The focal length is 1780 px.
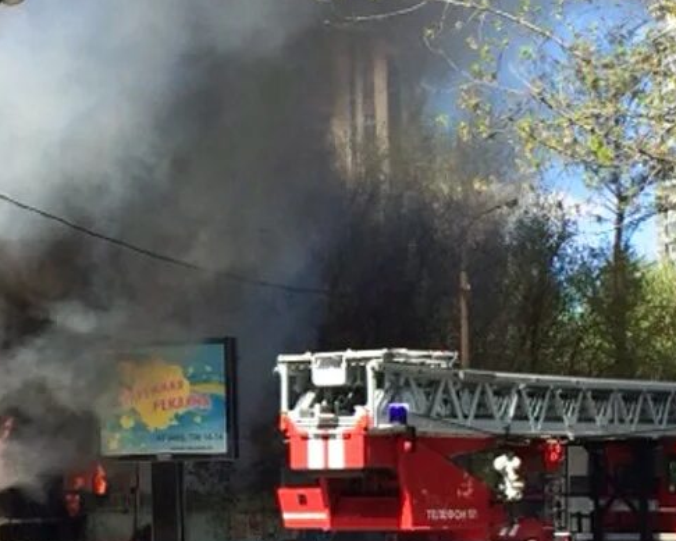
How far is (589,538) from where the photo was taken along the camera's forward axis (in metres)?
20.0

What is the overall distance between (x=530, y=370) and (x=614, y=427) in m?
25.9

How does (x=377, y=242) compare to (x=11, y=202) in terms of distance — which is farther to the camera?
(x=377, y=242)

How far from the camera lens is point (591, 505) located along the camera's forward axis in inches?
788

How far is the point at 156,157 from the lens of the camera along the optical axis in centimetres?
3681

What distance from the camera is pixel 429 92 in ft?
126

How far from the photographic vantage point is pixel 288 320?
137 ft

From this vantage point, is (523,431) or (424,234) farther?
(424,234)

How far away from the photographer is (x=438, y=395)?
657 inches

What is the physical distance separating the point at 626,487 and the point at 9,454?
61.8 ft

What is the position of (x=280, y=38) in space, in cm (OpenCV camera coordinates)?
(-117, -469, 3578)

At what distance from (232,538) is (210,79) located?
454 inches

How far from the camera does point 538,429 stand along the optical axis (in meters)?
18.1

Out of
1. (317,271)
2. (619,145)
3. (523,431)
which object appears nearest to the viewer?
(619,145)

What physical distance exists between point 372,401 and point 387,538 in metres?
1.37

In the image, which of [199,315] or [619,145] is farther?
[199,315]

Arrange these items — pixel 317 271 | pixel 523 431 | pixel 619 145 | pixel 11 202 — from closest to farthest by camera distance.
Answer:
pixel 619 145 < pixel 523 431 < pixel 11 202 < pixel 317 271

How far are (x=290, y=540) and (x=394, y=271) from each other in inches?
1004

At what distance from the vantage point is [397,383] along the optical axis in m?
16.3

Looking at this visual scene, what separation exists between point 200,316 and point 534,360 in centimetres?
968

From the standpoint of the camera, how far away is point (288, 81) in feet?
122

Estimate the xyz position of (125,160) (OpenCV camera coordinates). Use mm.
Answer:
(-4365, -2259, 36458)

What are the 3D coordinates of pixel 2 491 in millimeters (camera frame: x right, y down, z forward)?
(-6803, 4476, 36091)
